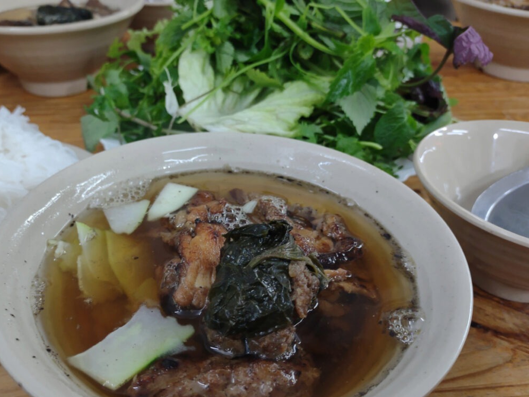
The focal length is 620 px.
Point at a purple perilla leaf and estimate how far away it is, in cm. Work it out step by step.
Position in the image: (417, 26)
Edges: (394, 15), (440, 39)
Apparent size = sqrt((440 - 394)^2 + (39 - 15)^2) = 52 px
Actual size ≈ 3.1 cm
Depth = focal length * actual size / apparent size = 620 * 3.1 / 52 = 37.0 cm
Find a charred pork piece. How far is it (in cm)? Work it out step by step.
Position in the image: (225, 386)
Edges: (126, 390), (315, 382)
Apparent size = sqrt((315 - 126)^2 + (390 - 382)^2) = 189 px
Actual size ≈ 6.7 cm
Depth = focal length * actual size / apparent size = 620 * 6.7 / 189 = 22.0 cm
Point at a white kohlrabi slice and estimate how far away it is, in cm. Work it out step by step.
Position in the image: (131, 348)
Edges: (83, 371), (190, 325)
Apparent size = sqrt((190 - 83)^2 + (371 - 325)^2) = 116 px
Actual size ≈ 4.4 cm
Depth = focal length * actual size / apparent size = 620 * 4.4 / 116 = 23.5 cm
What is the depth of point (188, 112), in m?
0.392
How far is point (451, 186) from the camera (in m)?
0.317
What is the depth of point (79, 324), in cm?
24.3
